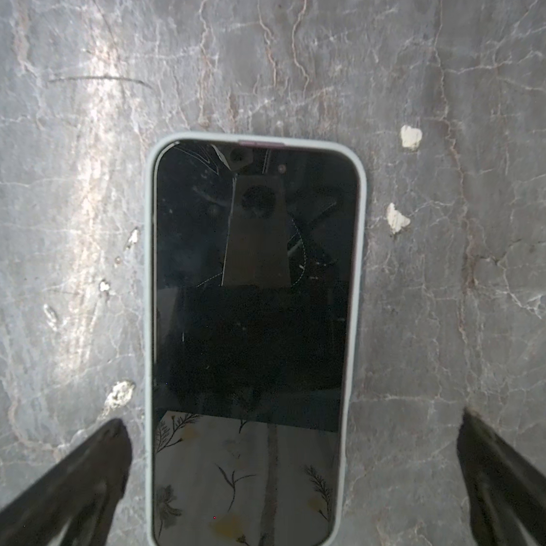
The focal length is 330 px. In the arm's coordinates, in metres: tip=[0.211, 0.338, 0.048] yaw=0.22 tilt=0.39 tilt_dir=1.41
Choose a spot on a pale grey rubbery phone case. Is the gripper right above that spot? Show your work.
Pale grey rubbery phone case: at (231, 138)
Where the gripper would land: (276, 386)
Error right in the image ≈ -0.014 m
Error up in the image ≈ 0.083 m
Image right, in the arm's axes = (cos(yaw), sin(yaw)) = (cos(0.22), sin(0.22)) = (0.976, 0.218)
Image up, in the arm's axes = (-sin(yaw), cos(yaw)) = (-0.218, 0.976)
Move = error right × image right + error up × image up = -0.014 × (0.976, 0.218) + 0.083 × (-0.218, 0.976) = (-0.032, 0.078) m
New position = tip + move = (0.211, 0.338) + (-0.032, 0.078) = (0.179, 0.416) m
Length of the move = √((-0.032)² + 0.078²) = 0.084 m
Lined up (within 0.02 m)? 0.084 ≥ 0.02, so no
